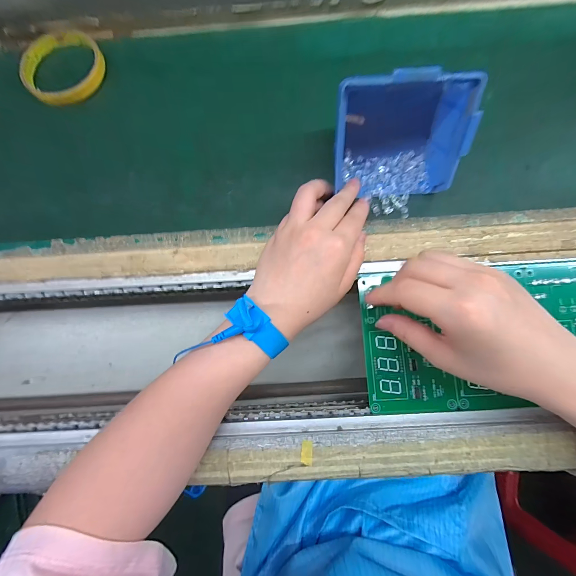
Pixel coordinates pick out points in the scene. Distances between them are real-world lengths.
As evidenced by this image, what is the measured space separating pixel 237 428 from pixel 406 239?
8.99 inches

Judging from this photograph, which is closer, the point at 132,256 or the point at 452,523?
the point at 132,256

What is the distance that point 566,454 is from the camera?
23.2cm

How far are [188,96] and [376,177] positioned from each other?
0.694 ft

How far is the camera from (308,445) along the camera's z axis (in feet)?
0.782

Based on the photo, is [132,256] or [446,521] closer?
[132,256]

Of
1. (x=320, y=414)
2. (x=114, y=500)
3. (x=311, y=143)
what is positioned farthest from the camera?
(x=311, y=143)

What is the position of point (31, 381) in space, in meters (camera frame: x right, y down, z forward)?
(-0.343, 0.125, 0.378)

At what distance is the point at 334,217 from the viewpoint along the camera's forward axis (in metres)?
0.230

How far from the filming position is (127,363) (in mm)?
371

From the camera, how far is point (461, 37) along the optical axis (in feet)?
0.969

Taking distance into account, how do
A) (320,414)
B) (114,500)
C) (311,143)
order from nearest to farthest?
(114,500) → (320,414) → (311,143)

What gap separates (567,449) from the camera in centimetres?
23.3

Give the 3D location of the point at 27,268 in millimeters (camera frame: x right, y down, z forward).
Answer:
(-246, -18, 268)

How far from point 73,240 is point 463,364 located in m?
0.345

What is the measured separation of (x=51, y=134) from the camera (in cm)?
29.7

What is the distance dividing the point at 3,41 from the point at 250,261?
1.208 ft

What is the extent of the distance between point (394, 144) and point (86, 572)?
394mm

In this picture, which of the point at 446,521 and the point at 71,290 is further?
the point at 446,521

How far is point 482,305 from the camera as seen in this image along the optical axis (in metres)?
0.167

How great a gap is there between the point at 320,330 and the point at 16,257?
12.92 inches

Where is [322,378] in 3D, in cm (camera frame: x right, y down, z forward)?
(4.4, 11.5, 35.9)

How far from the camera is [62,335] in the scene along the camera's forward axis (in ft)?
1.248
